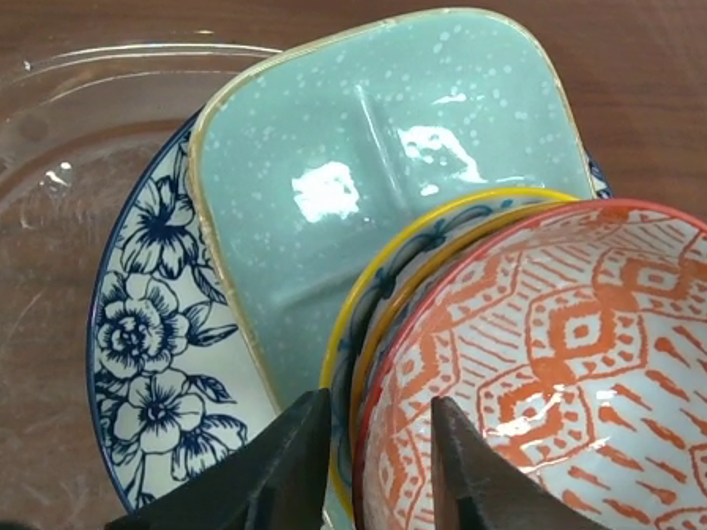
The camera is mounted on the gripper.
(1) The blue floral plate @ (x=175, y=391) left of the gripper?
Solution: yes
(2) Along the viewing direction, how far away is the blue floral plate @ (x=175, y=391)? Tell me briefly.
Solution: I'd say 202 millimetres.
(3) Euclidean distance, fingertips → the red-patterned bowl @ (x=603, y=339)? Tell me briefly.
Solution: The red-patterned bowl @ (x=603, y=339) is 76 millimetres away.
